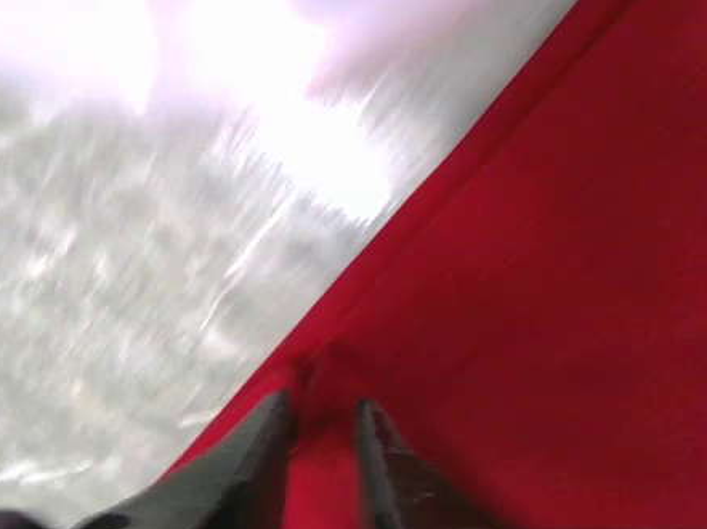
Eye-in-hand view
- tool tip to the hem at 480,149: 7.1 centimeters.
